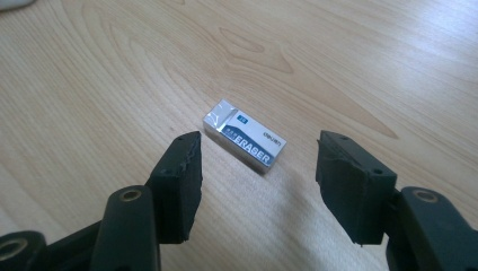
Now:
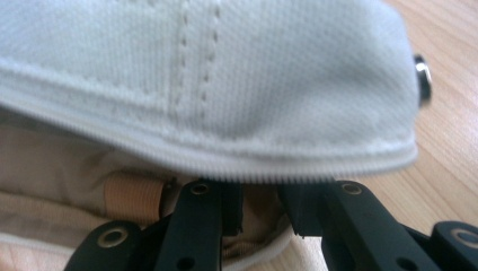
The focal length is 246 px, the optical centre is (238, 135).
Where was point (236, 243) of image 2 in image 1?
out of view
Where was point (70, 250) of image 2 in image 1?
out of view
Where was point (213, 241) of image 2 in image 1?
on the gripper
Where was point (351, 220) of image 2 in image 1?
on the gripper
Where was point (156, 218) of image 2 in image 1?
on the gripper
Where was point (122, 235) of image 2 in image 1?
on the gripper
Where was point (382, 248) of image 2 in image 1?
on the gripper
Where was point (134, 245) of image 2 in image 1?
on the gripper
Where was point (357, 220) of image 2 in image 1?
on the gripper
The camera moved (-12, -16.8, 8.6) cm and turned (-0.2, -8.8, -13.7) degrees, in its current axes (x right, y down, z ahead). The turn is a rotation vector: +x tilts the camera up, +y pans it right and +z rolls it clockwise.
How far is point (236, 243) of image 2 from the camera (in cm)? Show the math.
Match in image 1: out of view, so can't triangulate
Depth by eye ≈ 8.8 cm
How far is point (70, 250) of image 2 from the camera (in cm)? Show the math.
Match in image 1: out of view, so can't triangulate
Depth by eye ≈ 9.8 cm
